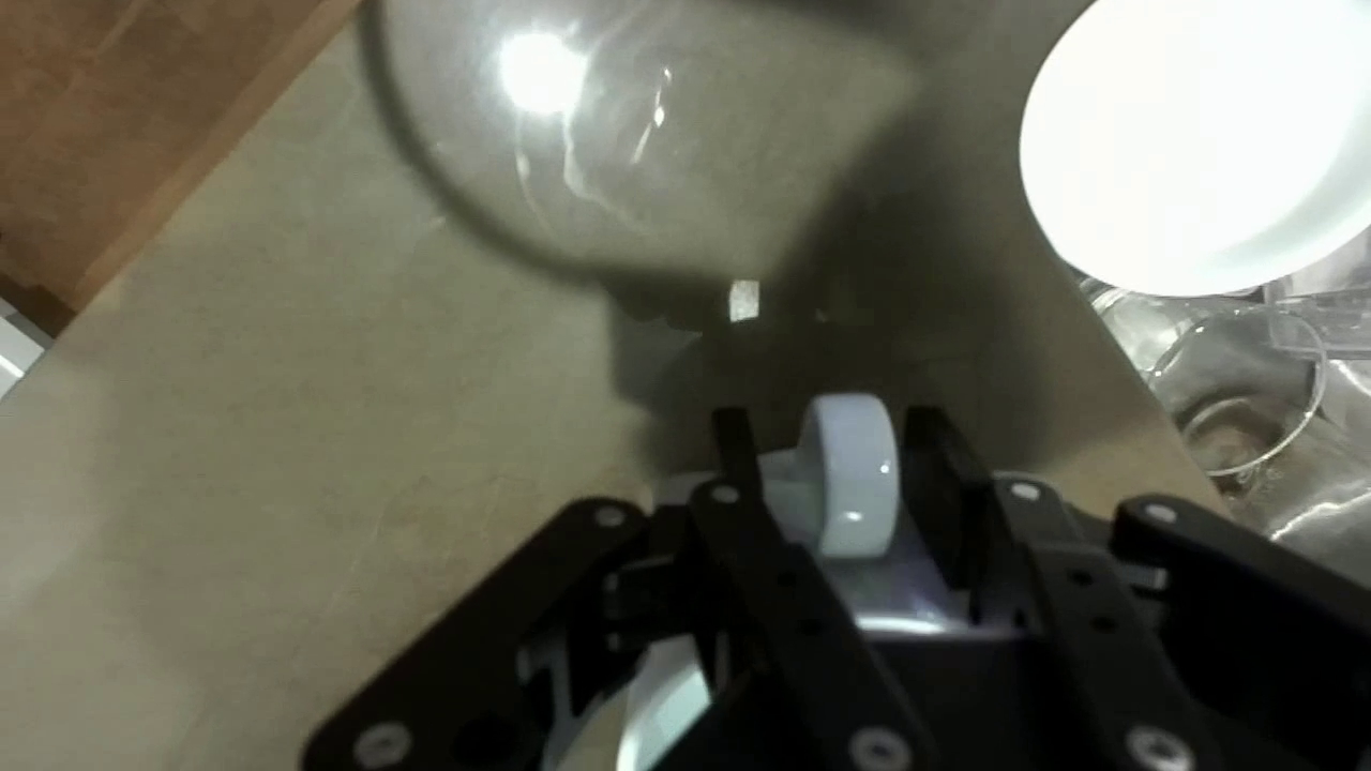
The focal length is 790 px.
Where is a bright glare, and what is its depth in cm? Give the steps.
Pixel: (540, 65)
Edge pixels: (500, 74), (585, 74)
Size in pixels = 585 - 500 = 85 px
Physical size ≈ 1.7 cm
Depth = focal length * physical size / size in pixels = 790 * 1.7 / 85 = 15.8 cm
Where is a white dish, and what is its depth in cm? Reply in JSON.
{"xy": [1196, 132], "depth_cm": 27.5}
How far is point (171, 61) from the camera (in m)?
0.952
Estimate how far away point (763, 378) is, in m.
0.194
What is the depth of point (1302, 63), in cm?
26.6
